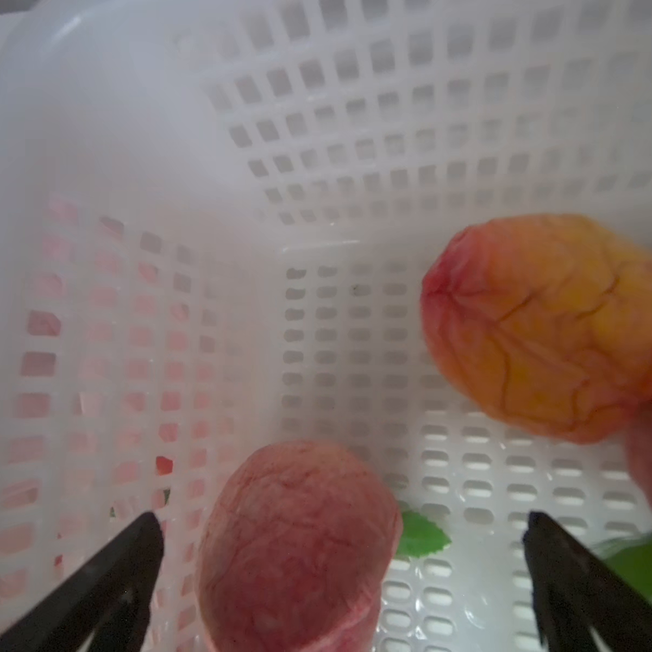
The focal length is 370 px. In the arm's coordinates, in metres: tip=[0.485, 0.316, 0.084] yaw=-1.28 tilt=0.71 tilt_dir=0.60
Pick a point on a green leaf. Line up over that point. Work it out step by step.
Green leaf: at (422, 539)
Where the gripper would land: (379, 483)
Offset right in the image ≈ 0.017 m
Offset up in the image ≈ -0.019 m
Image right, in the arm's axes = (cos(yaw), sin(yaw)) = (cos(-1.28), sin(-1.28)) = (0.287, -0.958)
Image up, in the arm's axes = (-sin(yaw), cos(yaw)) = (0.958, 0.287)
Move = offset right * image right + offset up * image up = 0.017 * (0.287, -0.958) + (-0.019) * (0.958, 0.287) = (-0.013, -0.022) m
New position = tip + move = (0.485, 0.316) + (-0.013, -0.022) = (0.472, 0.294) m
Distance to move = sqrt((-0.013)^2 + (-0.022)^2) = 0.026 m
Already lined up (within 0.02 m)? 0.026 >= 0.02, so no
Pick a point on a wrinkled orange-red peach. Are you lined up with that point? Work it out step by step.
Wrinkled orange-red peach: at (557, 315)
Where the gripper would land: (379, 483)
Offset right in the image ≈ 0.055 m
Offset up in the image ≈ 0.050 m
Image right, in the arm's axes = (cos(yaw), sin(yaw)) = (cos(-1.28), sin(-1.28)) = (0.287, -0.958)
Image up, in the arm's axes = (-sin(yaw), cos(yaw)) = (0.958, 0.287)
Move = offset right * image right + offset up * image up = 0.055 * (0.287, -0.958) + 0.050 * (0.958, 0.287) = (0.064, -0.038) m
New position = tip + move = (0.485, 0.316) + (0.064, -0.038) = (0.549, 0.278) m
Distance to move = sqrt(0.064^2 + (-0.038)^2) = 0.074 m
Lined up (within 0.02 m)? 0.074 >= 0.02, so no
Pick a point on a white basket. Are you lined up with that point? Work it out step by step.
White basket: at (231, 166)
Where the gripper would land: (379, 483)
Offset right in the image ≈ -0.041 m
Offset up in the image ≈ 0.106 m
Image right, in the arm's axes = (cos(yaw), sin(yaw)) = (cos(-1.28), sin(-1.28)) = (0.287, -0.958)
Image up, in the arm's axes = (-sin(yaw), cos(yaw)) = (0.958, 0.287)
Move = offset right * image right + offset up * image up = -0.041 * (0.287, -0.958) + 0.106 * (0.958, 0.287) = (0.090, 0.070) m
New position = tip + move = (0.485, 0.316) + (0.090, 0.070) = (0.575, 0.386) m
Distance to move = sqrt(0.090^2 + 0.070^2) = 0.114 m
Lined up (within 0.02 m)? 0.114 >= 0.02, so no
